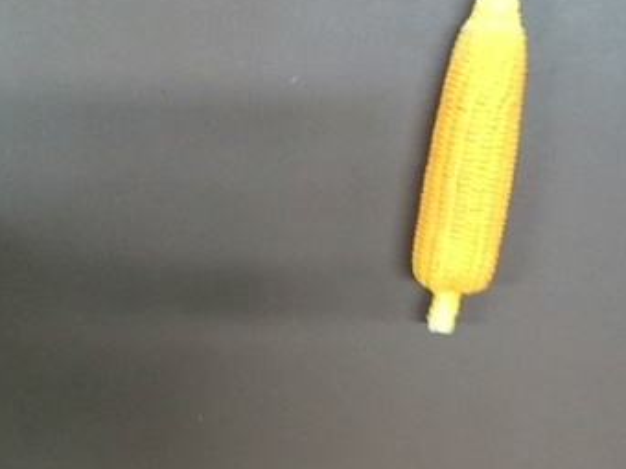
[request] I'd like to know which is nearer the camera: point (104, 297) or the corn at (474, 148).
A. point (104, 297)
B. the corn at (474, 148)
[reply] B
